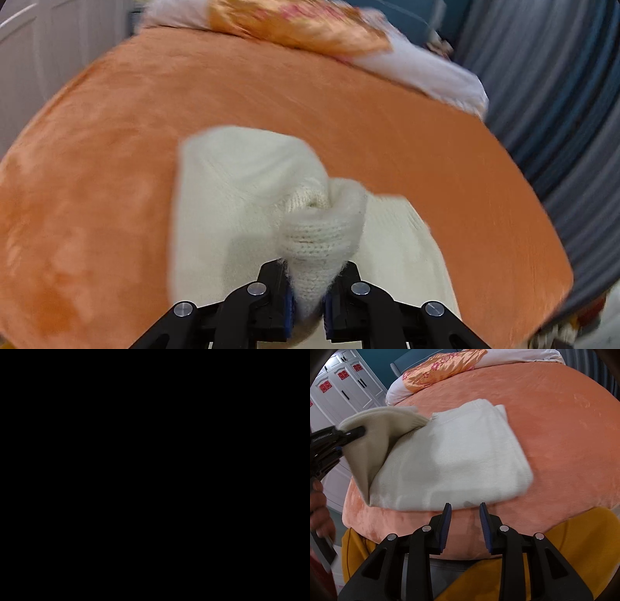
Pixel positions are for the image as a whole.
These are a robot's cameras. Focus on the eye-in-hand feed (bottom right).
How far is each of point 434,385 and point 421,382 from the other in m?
0.203

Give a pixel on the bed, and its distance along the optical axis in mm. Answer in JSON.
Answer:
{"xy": [552, 426], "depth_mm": 177}

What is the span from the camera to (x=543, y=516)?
122 millimetres

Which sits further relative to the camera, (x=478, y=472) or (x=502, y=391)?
(x=502, y=391)

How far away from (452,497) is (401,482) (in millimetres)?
108

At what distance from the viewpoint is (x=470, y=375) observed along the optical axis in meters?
0.534

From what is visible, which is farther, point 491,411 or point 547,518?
point 491,411

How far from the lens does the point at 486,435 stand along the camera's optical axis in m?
0.174

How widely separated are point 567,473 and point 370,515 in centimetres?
45.4

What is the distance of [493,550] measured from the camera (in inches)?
2.53

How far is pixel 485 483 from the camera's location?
0.472 ft

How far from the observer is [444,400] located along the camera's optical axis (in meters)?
0.415

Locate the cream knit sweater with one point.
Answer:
[457, 457]

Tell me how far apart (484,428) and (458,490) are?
0.108 metres

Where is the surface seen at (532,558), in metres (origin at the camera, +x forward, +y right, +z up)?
(0.054, 0.044, -0.054)

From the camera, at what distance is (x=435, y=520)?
0.089m

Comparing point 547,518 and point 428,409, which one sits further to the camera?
point 428,409

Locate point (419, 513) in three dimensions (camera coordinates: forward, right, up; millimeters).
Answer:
(201, -83, -71)

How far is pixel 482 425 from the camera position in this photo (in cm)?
19.0
